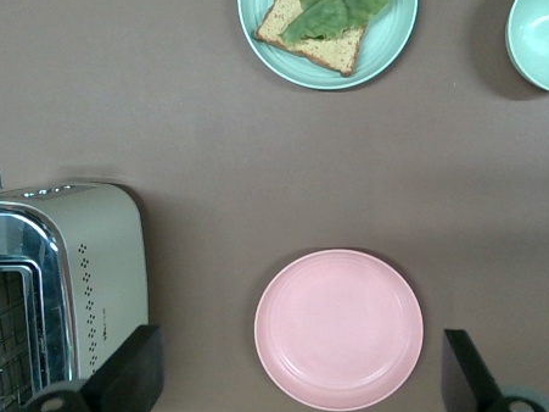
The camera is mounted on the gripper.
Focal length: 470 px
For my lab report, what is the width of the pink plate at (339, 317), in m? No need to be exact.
About 0.20 metres across.
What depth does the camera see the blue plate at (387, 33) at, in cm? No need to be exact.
Depth: 53 centimetres.
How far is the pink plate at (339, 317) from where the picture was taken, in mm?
Approximately 570 millimetres.
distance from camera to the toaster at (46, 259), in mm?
The camera is 390 millimetres from the toaster at (46, 259).
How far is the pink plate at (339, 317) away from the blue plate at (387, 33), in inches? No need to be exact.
Approximately 13 inches.
